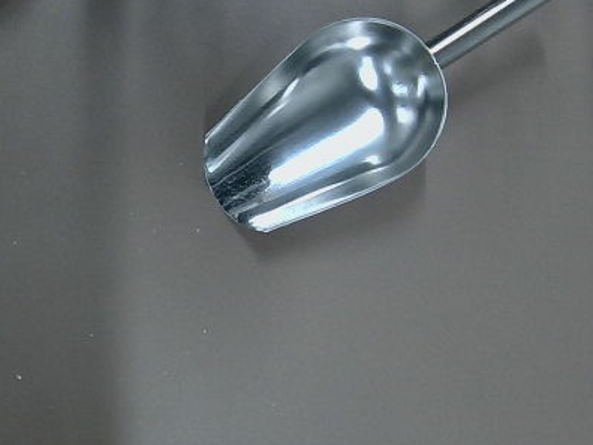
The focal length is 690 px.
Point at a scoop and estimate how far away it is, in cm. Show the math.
Location: (348, 113)
Edge pixels: (345, 22), (439, 131)
Apparent span = sqrt((439 - 345)^2 + (131 - 22)^2) = 144 px
Actual span ≈ 8.6 cm
Depth = focal length * actual span / apparent span = 690 * 8.6 / 144 = 41.2 cm
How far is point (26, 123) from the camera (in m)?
0.440
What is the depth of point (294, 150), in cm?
41.7
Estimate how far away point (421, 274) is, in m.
0.432
